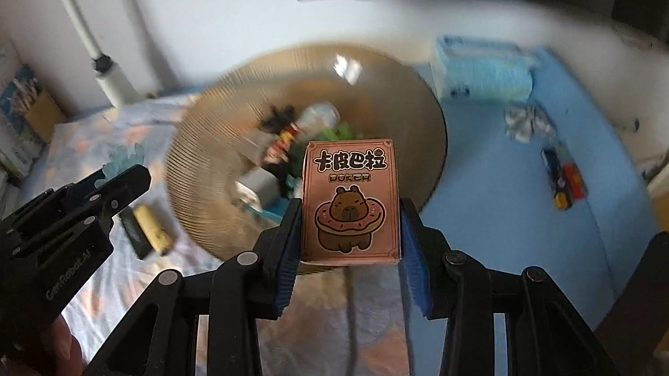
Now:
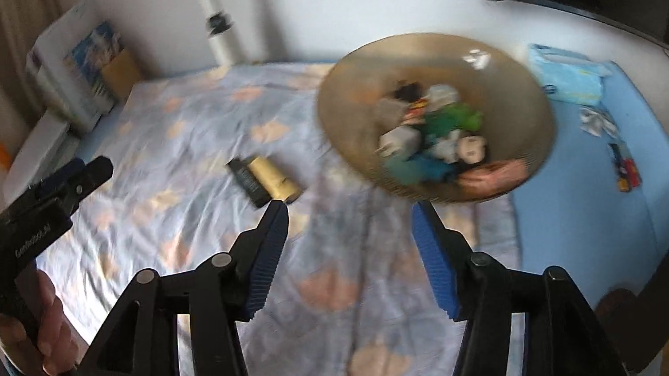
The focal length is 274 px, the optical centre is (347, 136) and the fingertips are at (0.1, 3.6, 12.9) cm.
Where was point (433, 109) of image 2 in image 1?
[303, 138]
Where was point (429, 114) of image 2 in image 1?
[298, 146]
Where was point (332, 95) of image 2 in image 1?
[198, 133]
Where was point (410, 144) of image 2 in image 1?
[264, 192]
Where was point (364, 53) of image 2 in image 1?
[227, 80]
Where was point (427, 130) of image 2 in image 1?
[288, 169]
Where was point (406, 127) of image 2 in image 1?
[261, 170]
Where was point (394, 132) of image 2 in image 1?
[247, 179]
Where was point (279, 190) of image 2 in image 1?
[156, 240]
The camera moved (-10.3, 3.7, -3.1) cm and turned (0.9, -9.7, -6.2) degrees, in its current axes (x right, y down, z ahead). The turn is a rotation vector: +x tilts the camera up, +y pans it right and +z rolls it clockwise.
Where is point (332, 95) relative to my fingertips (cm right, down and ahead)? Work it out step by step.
Same point in image 1: (198, 133)
Lens distortion: too large to triangulate
Depth ≈ 31.2 cm
Right of the camera = (x - centre x) * depth / focal length = (332 - 347) * 31.2 / 274 = -1.7 cm
Down from the camera = (y - centre y) * depth / focal length = (95 - 136) * 31.2 / 274 = -4.7 cm
Offset = (right, down, depth) - fingertips = (-1.7, -4.7, 31.2) - (0.1, 3.6, 12.9) = (-1.8, -8.3, 18.3) cm
If I closed now, would that point be between the fingertips? no
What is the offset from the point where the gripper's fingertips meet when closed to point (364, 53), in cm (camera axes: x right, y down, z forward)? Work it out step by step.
Same point in image 1: (227, 80)
Lens distortion: too large to triangulate
Depth ≈ 34.8 cm
Right of the camera ≈ 2.2 cm
Down from the camera ≈ -10.9 cm
Offset = (right, down, depth) - fingertips = (2.2, -10.9, 34.8) - (0.1, 3.6, 12.9) = (2.1, -14.5, 21.9) cm
If I closed now, would that point be between the fingertips? no
